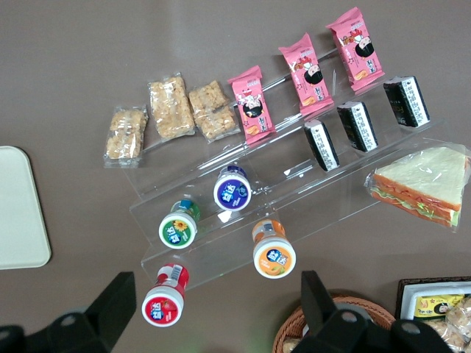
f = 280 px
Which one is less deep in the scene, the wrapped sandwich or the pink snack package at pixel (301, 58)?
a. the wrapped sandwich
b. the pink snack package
a
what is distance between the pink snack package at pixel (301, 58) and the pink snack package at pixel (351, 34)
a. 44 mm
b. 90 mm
b
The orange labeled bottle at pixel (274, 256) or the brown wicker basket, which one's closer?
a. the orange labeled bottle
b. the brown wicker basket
a
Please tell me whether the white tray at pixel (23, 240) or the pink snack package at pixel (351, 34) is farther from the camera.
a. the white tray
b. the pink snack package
a
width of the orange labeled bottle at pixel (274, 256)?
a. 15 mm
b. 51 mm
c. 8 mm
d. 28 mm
b
